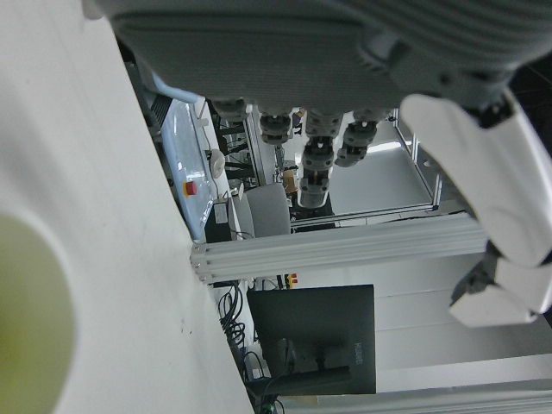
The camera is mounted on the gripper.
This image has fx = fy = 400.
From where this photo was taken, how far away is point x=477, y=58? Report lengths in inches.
2.6in
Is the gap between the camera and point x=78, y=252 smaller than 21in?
yes
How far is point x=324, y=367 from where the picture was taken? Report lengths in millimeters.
1122mm
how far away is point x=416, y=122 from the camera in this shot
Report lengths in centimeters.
11.7cm
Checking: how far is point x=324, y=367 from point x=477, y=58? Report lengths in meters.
1.164m
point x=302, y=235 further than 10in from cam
yes
